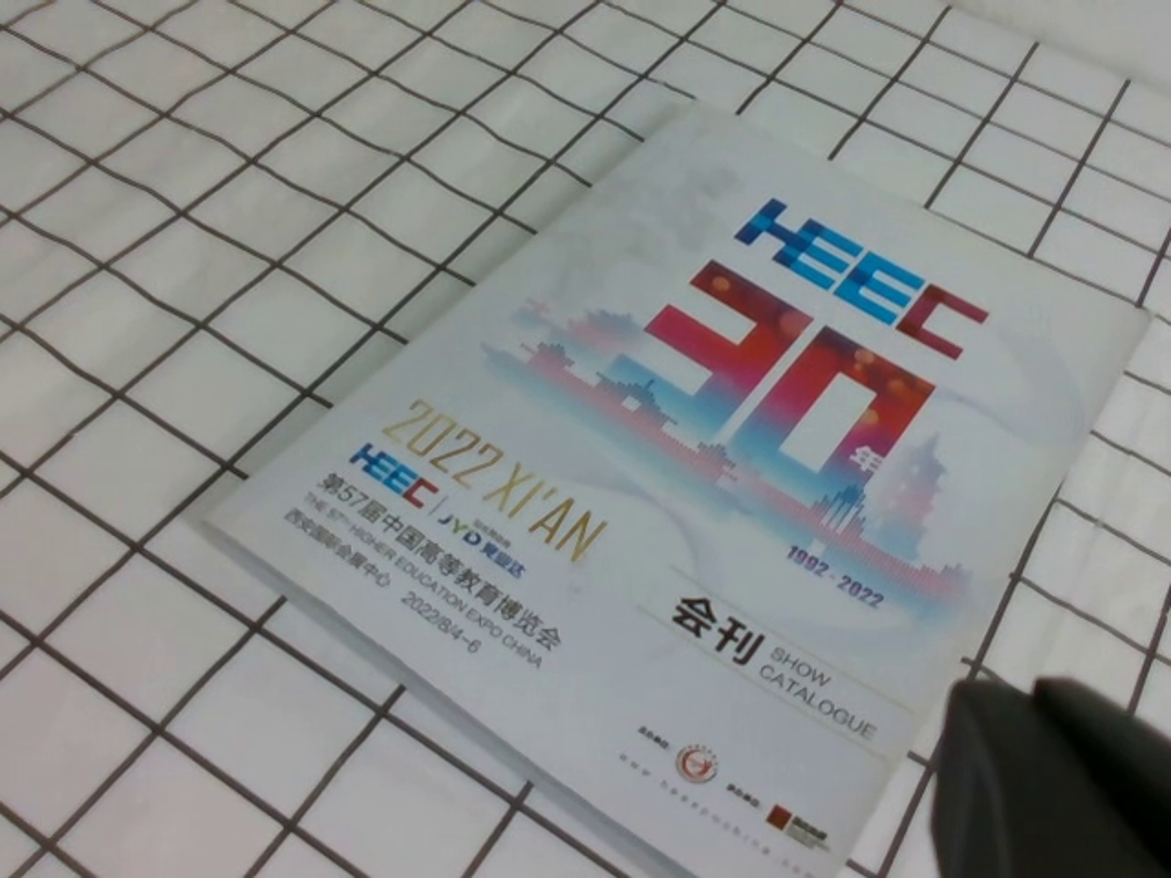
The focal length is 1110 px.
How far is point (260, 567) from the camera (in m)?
0.349
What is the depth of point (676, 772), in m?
0.314
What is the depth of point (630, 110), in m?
0.508
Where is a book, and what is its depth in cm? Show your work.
Position in the image: (696, 478)
Opposite edges: (452, 308), (982, 638)
Span in pixels = sqrt((982 - 452)^2 + (638 - 308)^2) = 624 px
Real span ≈ 21.7 cm
Distance = focal length * real span / span in pixels = 1110 * 21.7 / 624 = 38.6 cm
